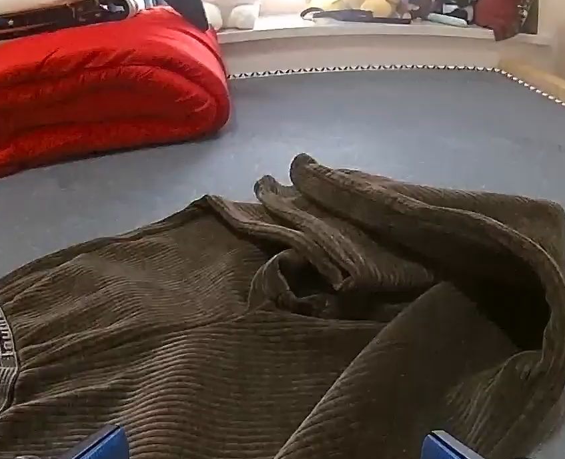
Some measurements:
How far away from the viewer does the point at (476, 204) sit? Report lengths in centimeters.
45.8

What depth does the camera see the point at (186, 363) at? Report lengths in centimeters.
37.6

Range to the point at (23, 171)? Report lengths in centimeters.
97.4

The point at (476, 204) from the point at (476, 309), distance? Report lengths in centimeters.
11.0

Can you see whether the point at (385, 451) or the point at (209, 52) is farther from the camera?
point at (209, 52)

How far does the point at (439, 109) lie from the point of view of this shot? Report lengths in centimeters.
108.0

